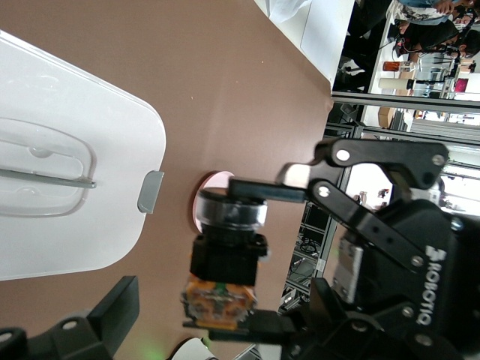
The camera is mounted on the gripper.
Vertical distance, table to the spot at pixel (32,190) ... 0.148 m
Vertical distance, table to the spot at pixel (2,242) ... 0.147 m
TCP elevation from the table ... 0.404 m
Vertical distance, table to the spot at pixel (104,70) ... 0.000 m
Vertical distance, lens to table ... 0.488 m
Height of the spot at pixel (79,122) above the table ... 0.148 m
